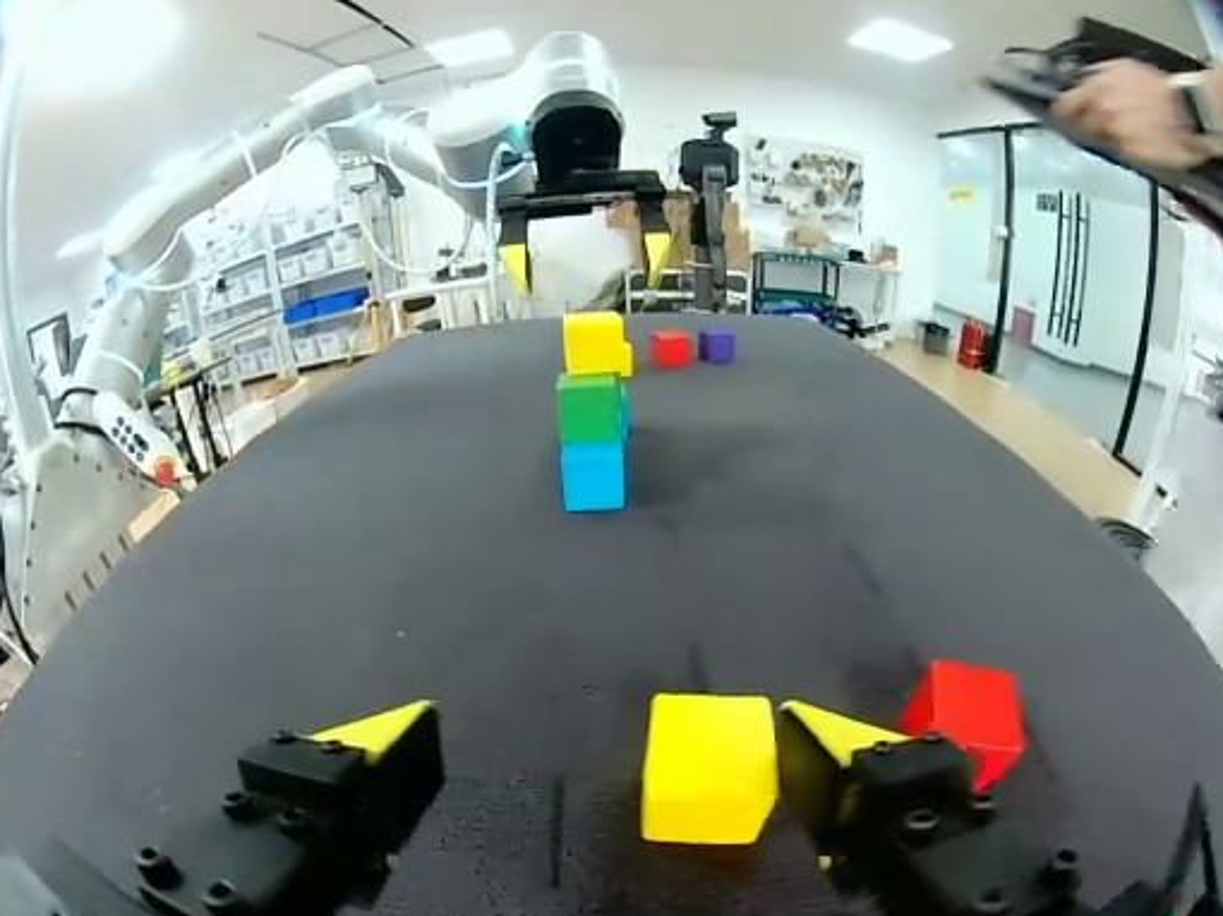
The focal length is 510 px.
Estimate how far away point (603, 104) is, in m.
0.274
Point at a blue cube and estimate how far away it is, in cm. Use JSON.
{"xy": [588, 463], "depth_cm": 24.4}
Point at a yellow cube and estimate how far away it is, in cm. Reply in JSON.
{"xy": [711, 763], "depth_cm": 10.4}
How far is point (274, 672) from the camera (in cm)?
16.1
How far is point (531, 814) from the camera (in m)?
0.122
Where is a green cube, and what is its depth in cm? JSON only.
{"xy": [588, 394], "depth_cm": 24.3}
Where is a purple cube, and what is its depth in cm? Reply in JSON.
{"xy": [715, 339], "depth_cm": 48.6}
